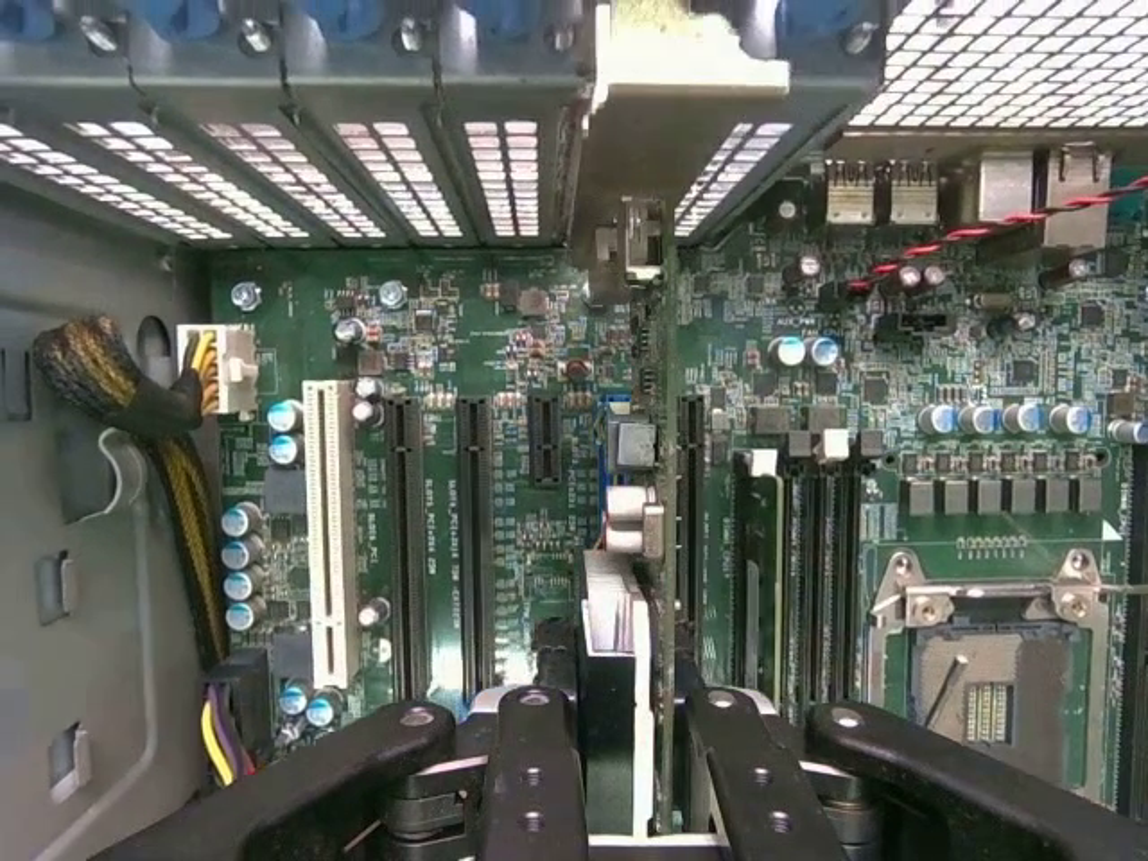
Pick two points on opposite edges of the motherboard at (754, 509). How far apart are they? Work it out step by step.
Physical size ≈ 27.0 cm
Opposite edges: (229, 507), (1131, 512)
Apparent size = √((1131 − 229)² + (512 − 507)²) = 902 px
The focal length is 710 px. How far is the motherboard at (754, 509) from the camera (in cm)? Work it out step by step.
Depth = focal length × physical size / apparent size = 710 × 27.0 / 902 = 21.3 cm
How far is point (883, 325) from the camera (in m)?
0.204
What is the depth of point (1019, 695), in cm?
21.5
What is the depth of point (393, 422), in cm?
19.5
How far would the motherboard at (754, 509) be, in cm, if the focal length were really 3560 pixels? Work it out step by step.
Depth = focal length × physical size / apparent size = 3560 × 27.0 / 902 = 106.6 cm
